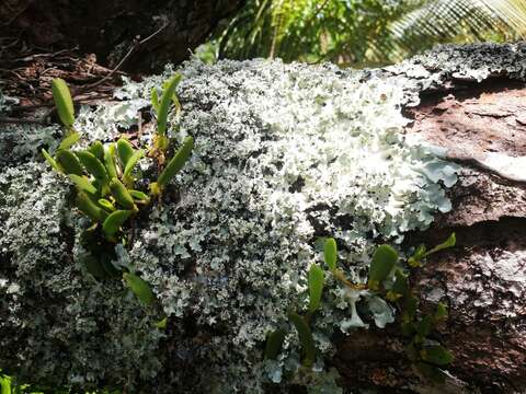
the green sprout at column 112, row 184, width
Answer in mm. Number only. 61
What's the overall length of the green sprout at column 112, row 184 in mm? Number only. 100
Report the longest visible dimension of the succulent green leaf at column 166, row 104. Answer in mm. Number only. 32
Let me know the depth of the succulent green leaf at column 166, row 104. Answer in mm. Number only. 423
